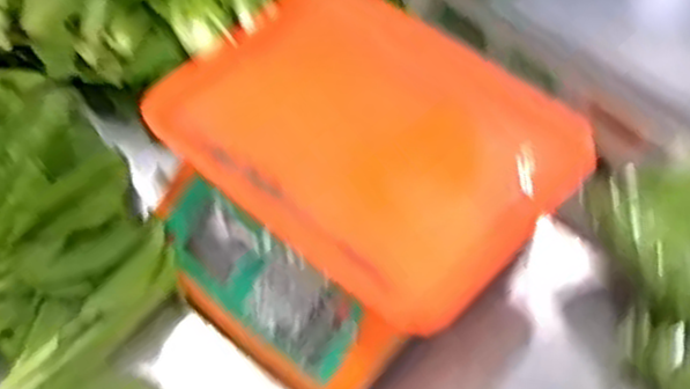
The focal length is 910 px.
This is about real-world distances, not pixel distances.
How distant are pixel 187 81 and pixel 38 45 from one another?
0.220 m

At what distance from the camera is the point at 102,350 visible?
0.735m

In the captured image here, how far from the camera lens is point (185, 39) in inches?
34.34

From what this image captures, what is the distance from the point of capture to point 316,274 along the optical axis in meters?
0.711

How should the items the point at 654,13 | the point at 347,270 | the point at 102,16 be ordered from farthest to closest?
1. the point at 654,13
2. the point at 102,16
3. the point at 347,270

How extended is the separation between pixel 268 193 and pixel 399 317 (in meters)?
0.146

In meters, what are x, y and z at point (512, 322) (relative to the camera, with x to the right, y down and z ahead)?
(0.145, 0.110, 0.785)

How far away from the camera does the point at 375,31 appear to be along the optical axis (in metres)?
0.773

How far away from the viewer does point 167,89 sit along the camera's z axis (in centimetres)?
75.8

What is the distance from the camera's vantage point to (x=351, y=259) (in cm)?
70.6

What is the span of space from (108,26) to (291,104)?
0.246m

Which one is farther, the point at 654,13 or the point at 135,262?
the point at 654,13

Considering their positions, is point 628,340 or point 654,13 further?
point 654,13

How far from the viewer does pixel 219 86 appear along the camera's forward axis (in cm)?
76.0

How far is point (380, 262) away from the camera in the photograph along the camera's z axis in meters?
0.699

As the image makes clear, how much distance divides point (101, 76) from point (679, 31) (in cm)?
66.6

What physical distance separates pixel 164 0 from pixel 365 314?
387 mm

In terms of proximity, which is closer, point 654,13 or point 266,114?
point 266,114

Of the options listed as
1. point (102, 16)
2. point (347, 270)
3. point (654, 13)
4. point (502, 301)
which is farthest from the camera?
point (654, 13)

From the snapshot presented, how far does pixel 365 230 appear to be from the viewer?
71.0 centimetres

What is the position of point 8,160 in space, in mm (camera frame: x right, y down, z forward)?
(-266, -27, 723)

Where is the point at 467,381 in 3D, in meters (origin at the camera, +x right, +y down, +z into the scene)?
(0.107, 0.163, 0.798)

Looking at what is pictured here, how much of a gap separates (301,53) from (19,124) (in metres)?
0.238
